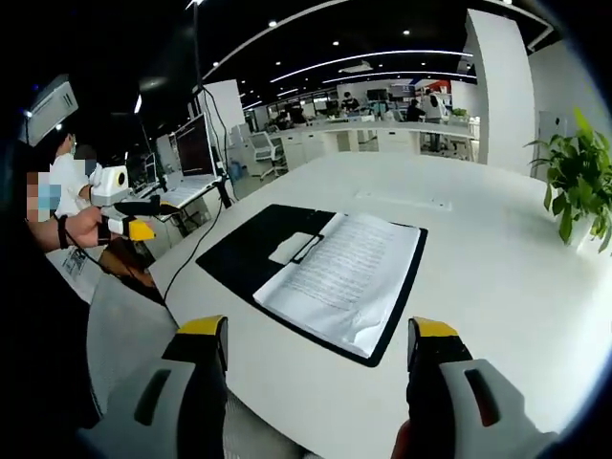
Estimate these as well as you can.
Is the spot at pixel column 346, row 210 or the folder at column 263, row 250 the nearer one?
The folder at column 263, row 250
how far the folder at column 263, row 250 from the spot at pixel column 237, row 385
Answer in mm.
317 millimetres
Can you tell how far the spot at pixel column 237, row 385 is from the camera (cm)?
20.2 centimetres
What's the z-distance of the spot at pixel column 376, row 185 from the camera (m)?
0.655 metres
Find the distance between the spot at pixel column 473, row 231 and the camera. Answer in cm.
35.0 centimetres
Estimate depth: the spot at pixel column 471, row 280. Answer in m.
0.256 metres
